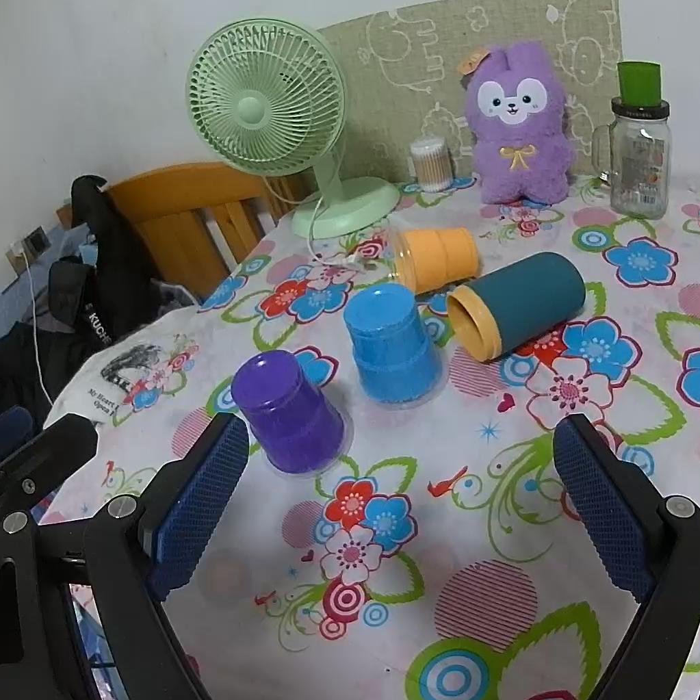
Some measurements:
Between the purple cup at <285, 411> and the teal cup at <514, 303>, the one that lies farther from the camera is the teal cup.
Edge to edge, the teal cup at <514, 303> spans 0.064 metres.
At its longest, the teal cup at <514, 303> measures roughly 0.122 metres.
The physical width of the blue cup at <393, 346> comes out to 0.057 metres.
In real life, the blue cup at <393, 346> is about 0.094 metres long.
